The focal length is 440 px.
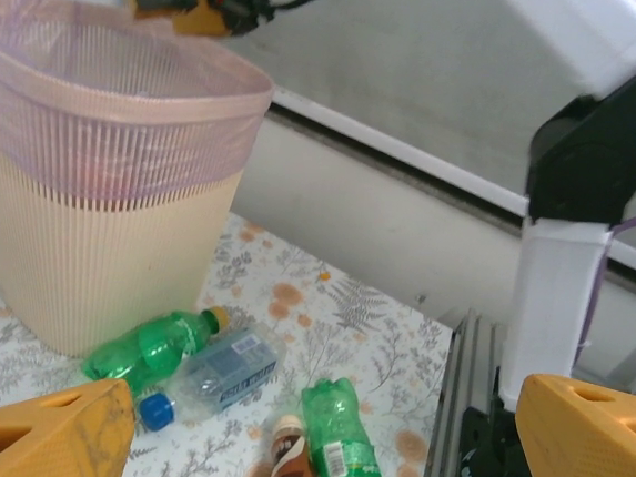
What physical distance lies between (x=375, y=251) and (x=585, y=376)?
1.392ft

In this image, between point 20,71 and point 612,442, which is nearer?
point 612,442

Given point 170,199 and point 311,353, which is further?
point 311,353

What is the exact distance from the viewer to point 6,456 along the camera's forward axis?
62 mm

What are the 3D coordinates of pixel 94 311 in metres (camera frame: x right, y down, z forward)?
(-0.216, 0.070, 0.419)

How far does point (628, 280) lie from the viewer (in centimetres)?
71.6

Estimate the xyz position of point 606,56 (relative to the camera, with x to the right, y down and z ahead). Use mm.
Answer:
(186, -118, 279)

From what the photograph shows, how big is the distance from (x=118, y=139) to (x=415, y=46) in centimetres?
51.6

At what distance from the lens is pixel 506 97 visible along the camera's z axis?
65.5 cm

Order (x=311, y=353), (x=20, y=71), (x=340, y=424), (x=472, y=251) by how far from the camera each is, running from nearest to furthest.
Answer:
(x=20, y=71) → (x=340, y=424) → (x=311, y=353) → (x=472, y=251)

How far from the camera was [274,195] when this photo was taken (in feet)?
2.959

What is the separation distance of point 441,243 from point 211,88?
19.71 inches

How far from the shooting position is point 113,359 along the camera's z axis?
417 millimetres

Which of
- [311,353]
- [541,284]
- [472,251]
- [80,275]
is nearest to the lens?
[541,284]

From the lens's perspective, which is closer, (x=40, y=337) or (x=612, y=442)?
(x=612, y=442)

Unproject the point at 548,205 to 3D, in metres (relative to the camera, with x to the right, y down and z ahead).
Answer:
(0.168, -0.024, 0.316)

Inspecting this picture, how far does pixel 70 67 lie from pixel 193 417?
40.7 centimetres

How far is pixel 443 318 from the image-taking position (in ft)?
2.884

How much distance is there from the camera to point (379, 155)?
783 mm

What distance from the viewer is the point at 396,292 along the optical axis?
0.892 m

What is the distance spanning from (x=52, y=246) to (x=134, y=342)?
128 mm

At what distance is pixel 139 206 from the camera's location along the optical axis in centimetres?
36.8

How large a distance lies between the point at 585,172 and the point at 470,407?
1.291 ft
